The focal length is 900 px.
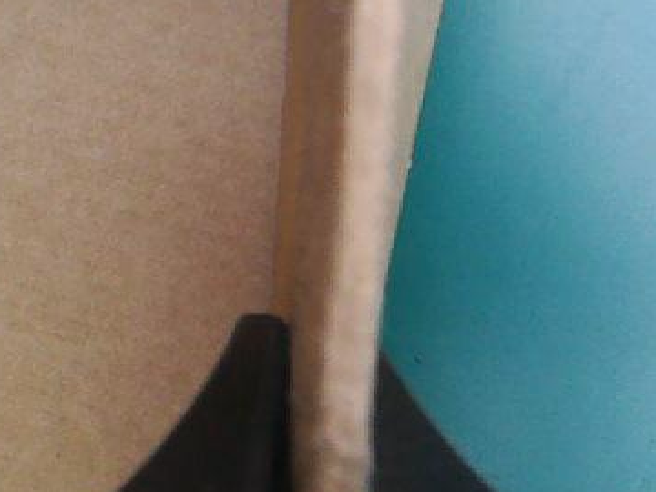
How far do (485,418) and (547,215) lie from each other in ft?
0.171

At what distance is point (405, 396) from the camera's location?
10.0 centimetres

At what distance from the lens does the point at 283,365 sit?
0.349ft

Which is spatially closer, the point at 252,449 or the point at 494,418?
the point at 252,449

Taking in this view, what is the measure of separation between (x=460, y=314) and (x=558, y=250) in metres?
0.029

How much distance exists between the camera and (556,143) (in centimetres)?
21.9

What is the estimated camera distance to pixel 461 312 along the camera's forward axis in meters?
0.228

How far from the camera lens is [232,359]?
0.346ft

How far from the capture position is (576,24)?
214 millimetres

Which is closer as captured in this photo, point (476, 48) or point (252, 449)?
point (252, 449)

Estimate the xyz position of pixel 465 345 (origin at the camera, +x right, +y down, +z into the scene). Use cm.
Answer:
(3.4, 2.4, 22.9)

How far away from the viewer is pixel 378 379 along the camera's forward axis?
102mm

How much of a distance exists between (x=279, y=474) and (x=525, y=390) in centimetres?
13.9

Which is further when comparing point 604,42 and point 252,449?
point 604,42

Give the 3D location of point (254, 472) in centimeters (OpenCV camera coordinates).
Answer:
(-0.7, 2.0, 8.4)

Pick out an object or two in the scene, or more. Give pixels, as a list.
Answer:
- cover [41,117]

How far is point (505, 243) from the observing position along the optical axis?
22.4 centimetres

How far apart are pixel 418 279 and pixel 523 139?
1.72 inches
